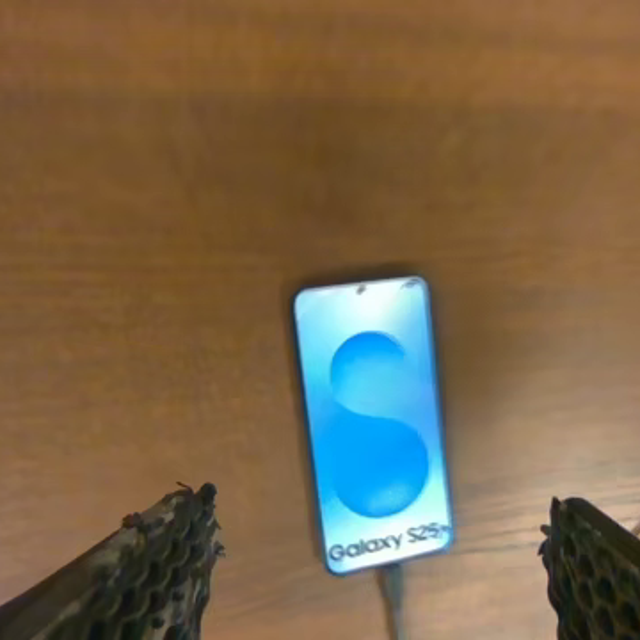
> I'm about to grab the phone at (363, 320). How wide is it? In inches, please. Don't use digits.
Three inches
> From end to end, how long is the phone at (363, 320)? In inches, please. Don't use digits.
Six inches
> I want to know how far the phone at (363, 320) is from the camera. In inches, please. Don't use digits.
Twelve inches
